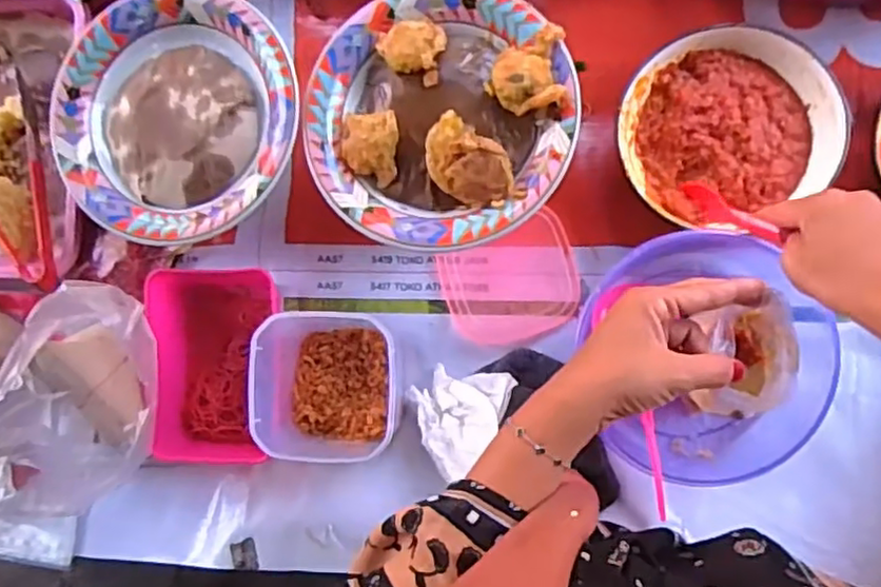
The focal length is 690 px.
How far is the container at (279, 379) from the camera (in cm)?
58.3
